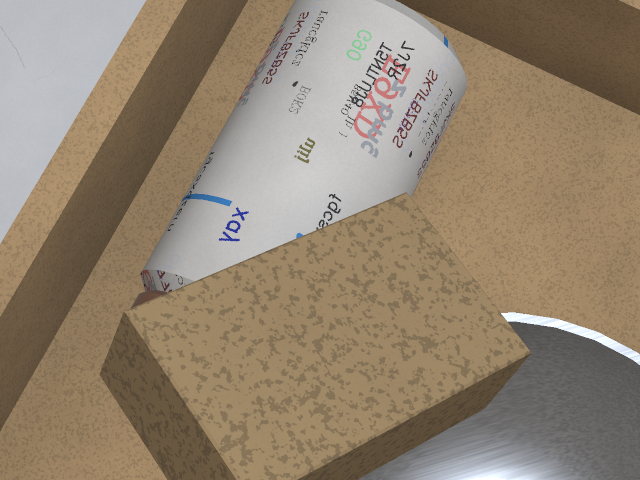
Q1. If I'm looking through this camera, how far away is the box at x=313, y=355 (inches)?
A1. 15.8 inches.

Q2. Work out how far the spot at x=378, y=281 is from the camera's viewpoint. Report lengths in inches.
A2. 16.7 inches.

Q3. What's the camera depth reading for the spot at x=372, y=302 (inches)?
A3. 16.5 inches.

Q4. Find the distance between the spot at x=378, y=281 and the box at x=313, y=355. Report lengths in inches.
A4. 1.4 inches.

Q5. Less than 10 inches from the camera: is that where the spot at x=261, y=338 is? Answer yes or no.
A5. No.

